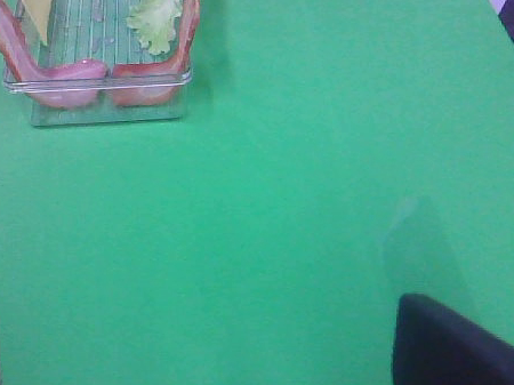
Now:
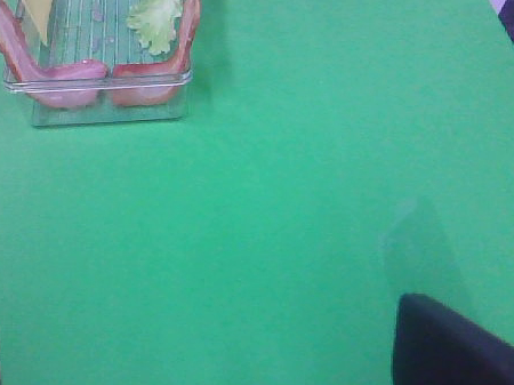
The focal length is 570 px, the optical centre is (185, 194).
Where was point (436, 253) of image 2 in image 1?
[437, 252]
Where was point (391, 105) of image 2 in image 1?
[391, 105]
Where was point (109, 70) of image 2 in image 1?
[108, 70]
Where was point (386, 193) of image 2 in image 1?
[386, 193]
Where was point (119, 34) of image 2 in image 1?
[119, 34]
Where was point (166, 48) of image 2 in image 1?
[166, 48]
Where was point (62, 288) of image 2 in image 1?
[61, 288]
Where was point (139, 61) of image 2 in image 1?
[139, 61]
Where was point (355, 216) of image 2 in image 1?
[355, 216]
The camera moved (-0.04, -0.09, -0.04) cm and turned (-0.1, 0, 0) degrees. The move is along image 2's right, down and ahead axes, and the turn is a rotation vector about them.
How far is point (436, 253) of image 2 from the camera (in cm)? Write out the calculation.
Match in image 1: (437, 252)
Lens distortion: small
With the camera's turn undone = (437, 252) rotated by (0.1, 0, 0) degrees = (437, 251)
Shift in y = 251 - 253 = -2 px, too small to triangulate
Estimated depth ~ 36.8 cm
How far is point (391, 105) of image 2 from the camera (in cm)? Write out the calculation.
Match in image 1: (391, 105)
Lens distortion: small
With the camera's turn undone = (391, 105) rotated by (0.1, 0, 0) degrees = (391, 104)
Shift in y = 104 - 105 = -1 px, too small to triangulate
Estimated depth ~ 44.2 cm
